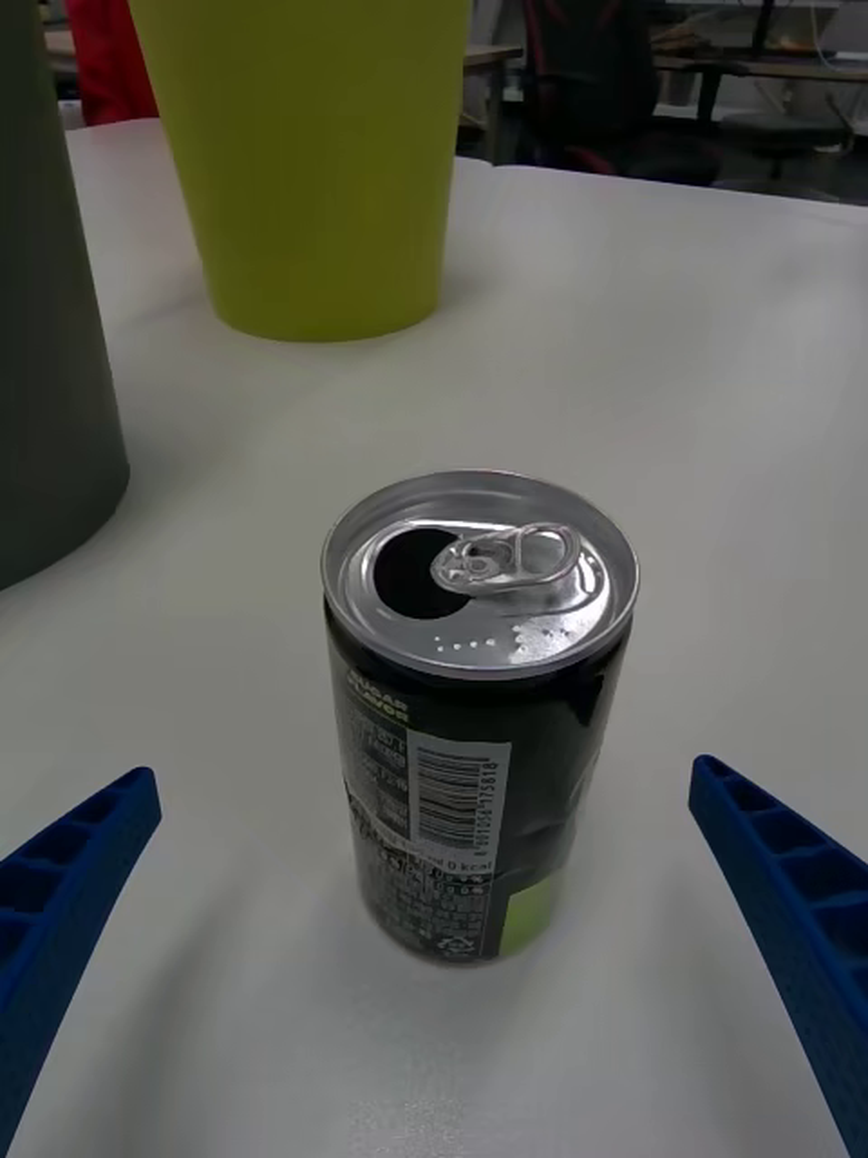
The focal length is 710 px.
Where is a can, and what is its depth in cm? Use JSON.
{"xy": [478, 708], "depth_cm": 10.3}
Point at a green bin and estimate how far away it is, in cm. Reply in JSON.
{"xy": [308, 152], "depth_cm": 37.0}
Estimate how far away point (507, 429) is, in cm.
36.1
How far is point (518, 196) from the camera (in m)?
0.726
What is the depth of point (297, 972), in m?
0.167
